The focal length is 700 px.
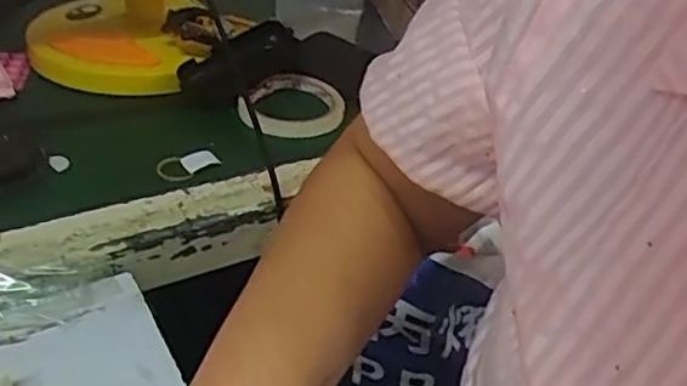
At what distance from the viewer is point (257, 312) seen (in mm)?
318

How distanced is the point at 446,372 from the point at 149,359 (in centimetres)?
39.4

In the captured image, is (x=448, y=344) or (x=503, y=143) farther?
(x=448, y=344)

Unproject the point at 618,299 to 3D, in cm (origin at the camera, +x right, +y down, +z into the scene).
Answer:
(8.5, 3.3, 21.6)

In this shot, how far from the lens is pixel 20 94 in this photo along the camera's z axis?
1.983ft

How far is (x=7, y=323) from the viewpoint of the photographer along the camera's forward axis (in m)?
0.407

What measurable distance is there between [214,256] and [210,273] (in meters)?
0.016

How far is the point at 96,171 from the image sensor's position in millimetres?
551

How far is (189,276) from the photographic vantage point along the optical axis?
0.504 metres

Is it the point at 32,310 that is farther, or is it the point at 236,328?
the point at 32,310

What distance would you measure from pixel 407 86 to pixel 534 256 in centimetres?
12.1

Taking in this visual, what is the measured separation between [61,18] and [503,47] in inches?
22.08

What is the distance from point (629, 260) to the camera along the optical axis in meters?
0.213

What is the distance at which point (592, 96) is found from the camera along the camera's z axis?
0.231m

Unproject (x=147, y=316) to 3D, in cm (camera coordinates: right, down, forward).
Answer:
(-11.9, 7.5, 42.7)

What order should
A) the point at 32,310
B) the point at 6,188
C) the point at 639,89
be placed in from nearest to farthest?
the point at 639,89 < the point at 32,310 < the point at 6,188

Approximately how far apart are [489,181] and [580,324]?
113 mm

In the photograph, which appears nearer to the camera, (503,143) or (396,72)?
(503,143)

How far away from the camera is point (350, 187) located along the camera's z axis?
380 mm

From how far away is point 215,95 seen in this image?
65.6cm

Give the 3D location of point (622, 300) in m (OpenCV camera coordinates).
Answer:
(0.085, 0.033, 0.216)

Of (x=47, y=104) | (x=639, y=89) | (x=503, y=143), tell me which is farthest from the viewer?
(x=47, y=104)

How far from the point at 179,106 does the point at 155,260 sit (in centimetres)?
20.4
